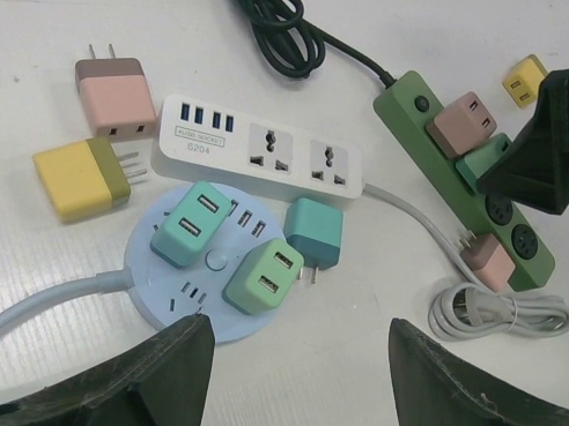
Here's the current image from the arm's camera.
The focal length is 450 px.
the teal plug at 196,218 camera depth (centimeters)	25
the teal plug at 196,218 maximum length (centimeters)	5
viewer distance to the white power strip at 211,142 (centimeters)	31
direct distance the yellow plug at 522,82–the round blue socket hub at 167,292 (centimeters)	46
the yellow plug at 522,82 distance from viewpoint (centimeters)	51
